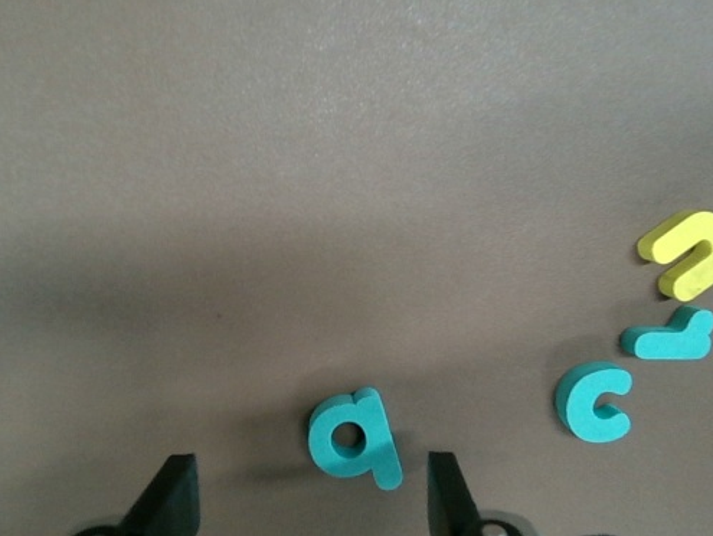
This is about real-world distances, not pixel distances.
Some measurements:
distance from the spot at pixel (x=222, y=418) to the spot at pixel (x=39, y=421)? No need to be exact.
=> Approximately 5 centimetres.
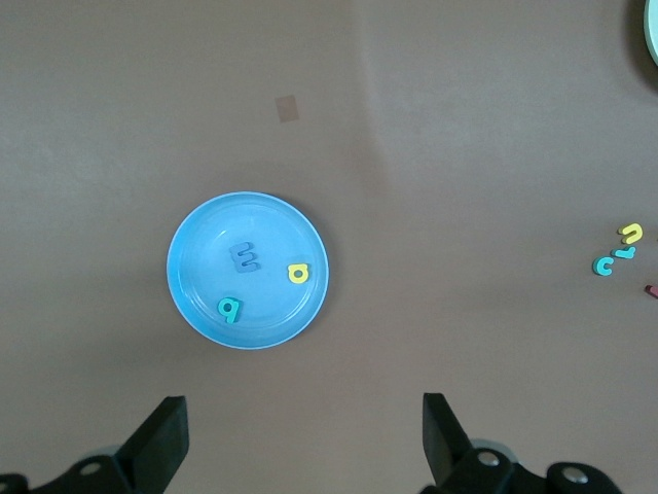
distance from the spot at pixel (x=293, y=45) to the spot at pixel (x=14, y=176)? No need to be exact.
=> Approximately 38 centimetres.
